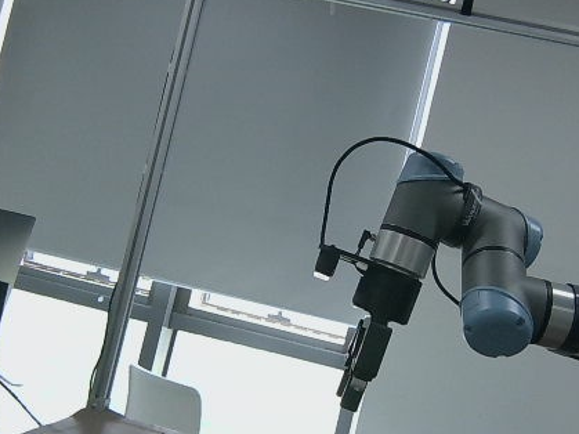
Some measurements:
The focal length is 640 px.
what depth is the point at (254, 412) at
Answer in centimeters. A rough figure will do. Approximately 263 cm.
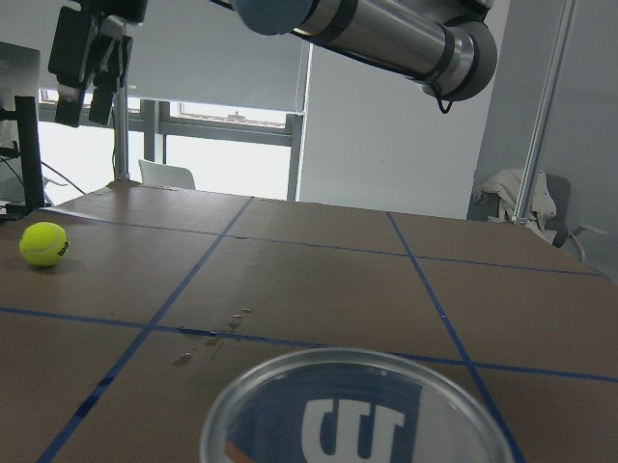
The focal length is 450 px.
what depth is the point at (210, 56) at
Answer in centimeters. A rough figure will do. Approximately 239 cm.
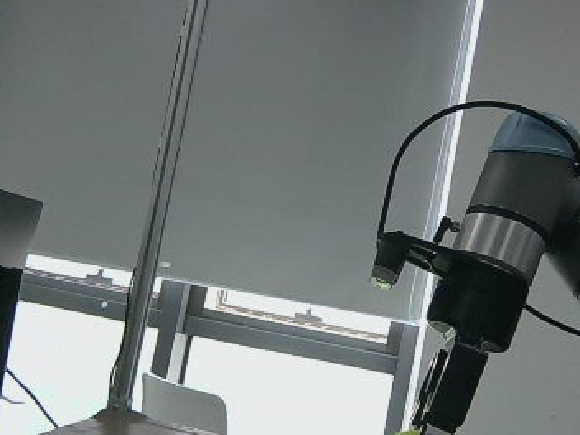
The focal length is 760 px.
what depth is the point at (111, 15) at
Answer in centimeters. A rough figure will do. Approximately 275 cm.
